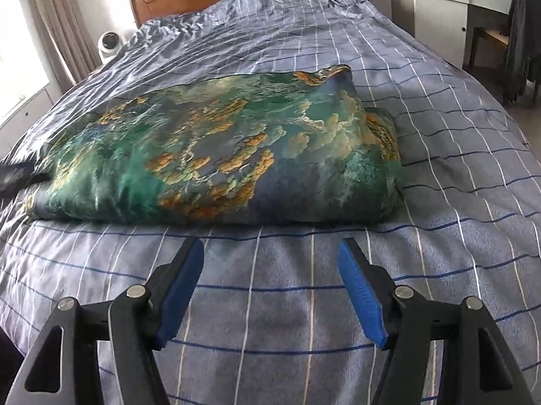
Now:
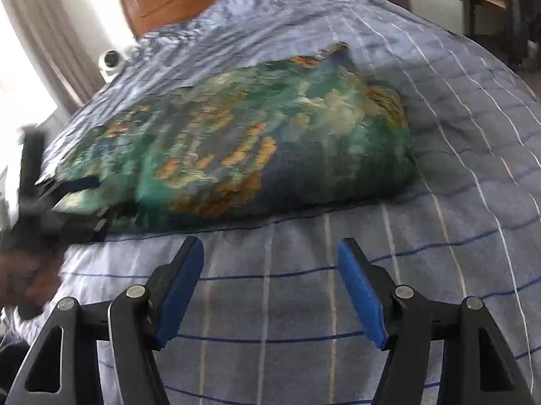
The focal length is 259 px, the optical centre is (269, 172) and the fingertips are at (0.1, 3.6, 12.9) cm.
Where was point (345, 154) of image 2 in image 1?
[339, 178]
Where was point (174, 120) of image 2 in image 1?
[171, 115]
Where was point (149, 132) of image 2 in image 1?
[144, 122]
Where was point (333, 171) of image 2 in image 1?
[325, 193]
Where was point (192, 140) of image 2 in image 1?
[188, 138]
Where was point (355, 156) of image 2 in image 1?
[348, 181]
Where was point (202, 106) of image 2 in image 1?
[201, 106]
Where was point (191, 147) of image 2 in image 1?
[187, 145]
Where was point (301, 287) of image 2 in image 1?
[283, 302]
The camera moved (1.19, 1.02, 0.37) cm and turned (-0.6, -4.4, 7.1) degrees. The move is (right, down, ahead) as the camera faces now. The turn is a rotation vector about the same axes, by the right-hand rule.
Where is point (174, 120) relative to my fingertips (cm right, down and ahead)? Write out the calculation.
In image 1: (171, 115)
Lens distortion: too large to triangulate
Depth ≈ 30.7 cm
Right of the camera ≈ -12.0 cm
Down from the camera ≈ -6.6 cm
Offset = (right, down, depth) - fingertips = (-12.0, -6.6, 30.7) - (0.1, 3.6, 12.9) = (-12.1, -10.2, 17.8) cm
If I closed now, would that point be between the fingertips? no
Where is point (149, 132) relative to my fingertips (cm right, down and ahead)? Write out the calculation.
In image 1: (144, 122)
Lens distortion: too large to triangulate
Depth ≈ 31.1 cm
Right of the camera ≈ -15.7 cm
Down from the camera ≈ -5.3 cm
Offset = (right, down, depth) - fingertips = (-15.7, -5.3, 31.1) - (0.1, 3.6, 12.9) = (-15.8, -8.9, 18.2) cm
If I closed now, would that point be between the fingertips? no
